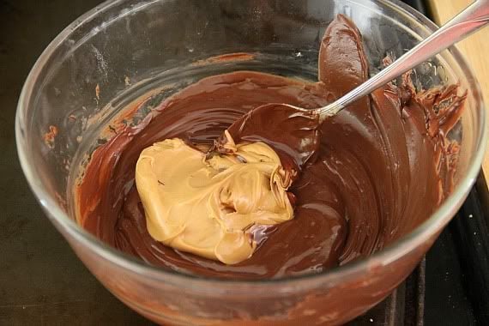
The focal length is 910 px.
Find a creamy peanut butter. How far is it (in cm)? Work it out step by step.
Location: (211, 196)
Edge pixels: (137, 190), (290, 203)
Apparent size = sqrt((290 - 137)^2 + (203 - 190)^2) = 154 px
True size ≈ 6.8 cm
Distance = focal length * true size / apparent size = 910 * 6.8 / 154 = 40.2 cm
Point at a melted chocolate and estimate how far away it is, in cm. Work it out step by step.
Location: (328, 190)
Edge pixels: (77, 197), (451, 142)
Apparent size = sqrt((451 - 77)^2 + (197 - 142)^2) = 378 px
True size ≈ 17.6 cm
Distance = focal length * true size / apparent size = 910 * 17.6 / 378 = 42.4 cm
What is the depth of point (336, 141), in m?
0.443
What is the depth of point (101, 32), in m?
0.426
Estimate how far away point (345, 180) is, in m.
0.425
